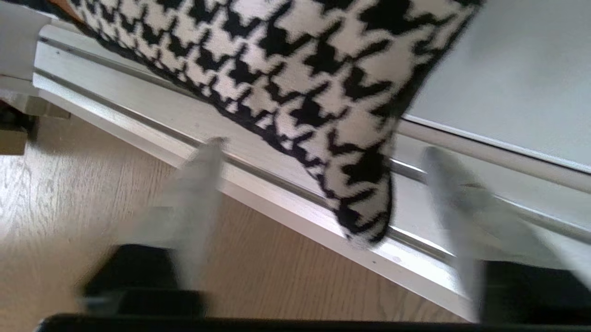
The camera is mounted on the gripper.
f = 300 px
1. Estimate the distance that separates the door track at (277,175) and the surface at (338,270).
11.6 centimeters
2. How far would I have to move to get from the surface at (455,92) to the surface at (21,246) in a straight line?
72.2 centimeters
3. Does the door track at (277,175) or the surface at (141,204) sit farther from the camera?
The surface at (141,204)
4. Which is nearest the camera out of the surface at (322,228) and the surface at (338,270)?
The surface at (322,228)
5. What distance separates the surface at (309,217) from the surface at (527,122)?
14.1 centimeters
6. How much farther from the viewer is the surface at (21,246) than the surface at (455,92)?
36.6 centimeters
